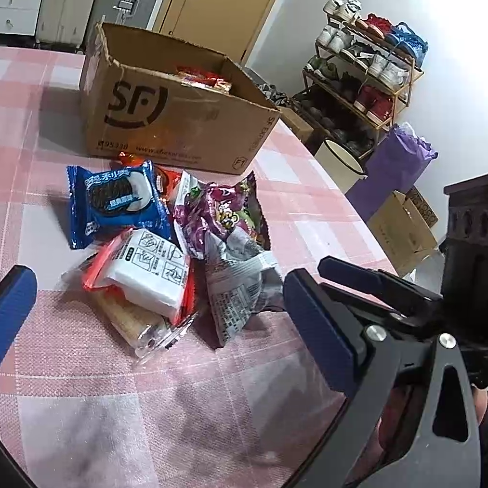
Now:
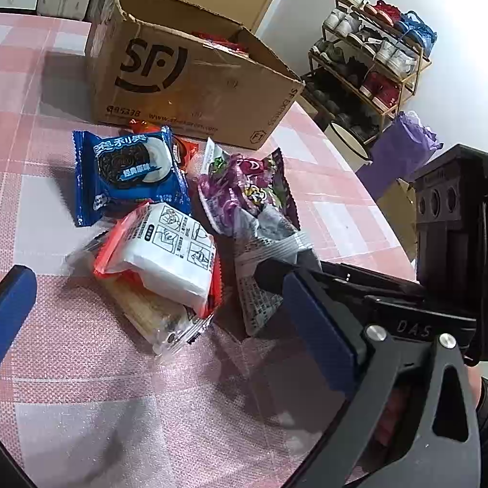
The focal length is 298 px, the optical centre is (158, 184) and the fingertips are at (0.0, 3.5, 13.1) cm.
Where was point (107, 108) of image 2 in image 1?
[98, 143]
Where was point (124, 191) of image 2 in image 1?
[110, 219]
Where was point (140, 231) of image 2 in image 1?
[122, 252]
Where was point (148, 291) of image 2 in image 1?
[130, 302]
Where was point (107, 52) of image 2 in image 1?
[95, 94]
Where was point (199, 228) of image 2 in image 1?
[175, 250]
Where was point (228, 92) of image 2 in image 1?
[208, 124]
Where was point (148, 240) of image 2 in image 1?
[128, 260]
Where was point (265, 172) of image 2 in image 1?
[238, 196]
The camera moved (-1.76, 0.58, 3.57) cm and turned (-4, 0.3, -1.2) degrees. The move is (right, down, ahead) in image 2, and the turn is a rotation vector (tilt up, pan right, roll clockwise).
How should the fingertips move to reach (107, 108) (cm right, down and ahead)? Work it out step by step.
In image 1: (98, 143)
Lens distortion: too large to triangulate
Depth by eye ~ 30.8 cm
Right of the camera ~ -5.5 cm
Down from the camera ~ -8.1 cm
From the fingertips = (right, down, depth) - fingertips = (-5.5, -8.1, 30.8) - (0.0, 3.5, 13.1) = (-5.5, -11.6, 17.7) cm
Between the fingers? no
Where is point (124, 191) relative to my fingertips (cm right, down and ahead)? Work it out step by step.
In image 1: (110, 219)
Lens distortion: small
With the camera's turn undone = (110, 219) rotated by (4, -0.3, 1.2) degrees = (108, 197)
Shift in x = 108 - 124 = -16 px
Pixels from centre = 108 - 158 = -50 px
Depth = (focal length * move right - pixels from centre * move ahead) / shift = (298 * (-1.76) - (-50) * 3.57) / (-16) = (-524.48 - (-178.5)) / (-16) = -345.98 / (-16) = 21.6 cm
Right of the camera = (x - centre x) * depth / focal length = (124 - 158) * 21.6 / 298 = -2.5 cm
Down from the camera = (y - centre y) * depth / focal length = (191 - 184) * 21.6 / 298 = 0.5 cm
From the fingertips = (right, down, depth) - fingertips = (-2.5, 0.5, 21.6) - (0.0, 3.5, 13.1) = (-2.5, -3.0, 8.5) cm
Between the fingers? no
